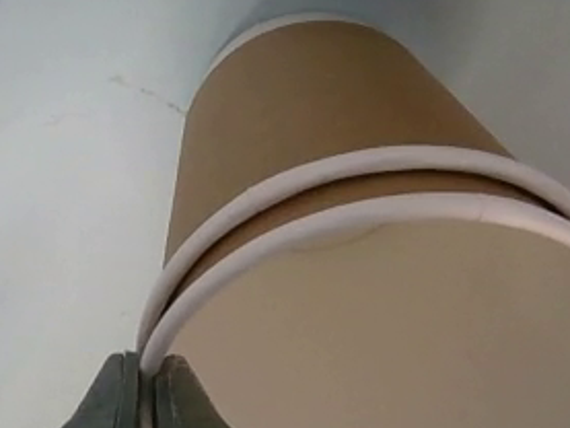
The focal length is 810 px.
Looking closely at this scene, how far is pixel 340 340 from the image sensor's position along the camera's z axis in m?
0.180

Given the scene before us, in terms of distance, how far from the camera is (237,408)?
151 mm

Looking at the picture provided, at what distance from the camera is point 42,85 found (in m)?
0.210

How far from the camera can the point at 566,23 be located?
8.76 inches

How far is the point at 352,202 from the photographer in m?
0.105

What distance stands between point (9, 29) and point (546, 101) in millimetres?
145

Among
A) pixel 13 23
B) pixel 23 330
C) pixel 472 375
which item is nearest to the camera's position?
pixel 472 375

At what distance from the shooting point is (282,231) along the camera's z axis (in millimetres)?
107

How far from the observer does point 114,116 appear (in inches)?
8.61

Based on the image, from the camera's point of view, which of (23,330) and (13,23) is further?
(23,330)

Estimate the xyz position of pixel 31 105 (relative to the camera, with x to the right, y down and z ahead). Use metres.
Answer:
(-0.069, -0.029, 0.213)

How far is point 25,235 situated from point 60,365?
0.056 m

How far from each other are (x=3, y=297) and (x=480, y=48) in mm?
158

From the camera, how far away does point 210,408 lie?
110 mm

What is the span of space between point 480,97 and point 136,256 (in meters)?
0.108

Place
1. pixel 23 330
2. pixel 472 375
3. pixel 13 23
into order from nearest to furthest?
pixel 472 375 < pixel 13 23 < pixel 23 330

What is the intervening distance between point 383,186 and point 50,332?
181 millimetres

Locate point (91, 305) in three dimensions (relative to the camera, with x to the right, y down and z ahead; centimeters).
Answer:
(-6.3, 3.0, 25.5)

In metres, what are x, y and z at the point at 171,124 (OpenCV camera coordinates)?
(-0.032, -0.025, 0.222)

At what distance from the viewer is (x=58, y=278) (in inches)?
9.73

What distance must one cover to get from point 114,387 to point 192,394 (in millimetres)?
12
